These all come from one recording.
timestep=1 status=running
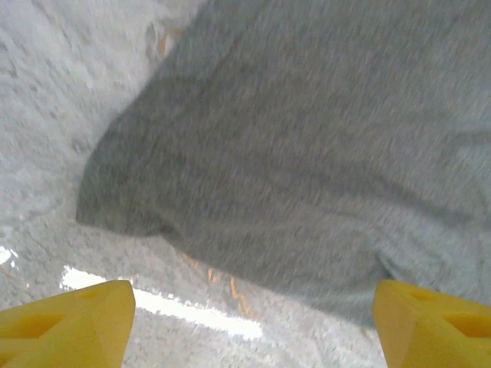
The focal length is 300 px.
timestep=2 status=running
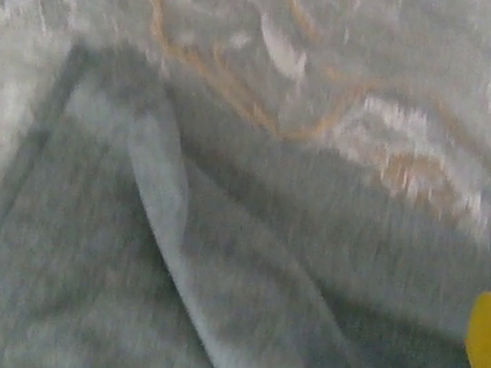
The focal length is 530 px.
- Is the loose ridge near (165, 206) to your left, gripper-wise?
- yes
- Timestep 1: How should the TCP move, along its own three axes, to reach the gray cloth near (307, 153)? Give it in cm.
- 3.0 cm right, then 1.5 cm up, then 9.1 cm forward
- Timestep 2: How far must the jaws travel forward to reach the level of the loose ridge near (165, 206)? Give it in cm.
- 10.2 cm
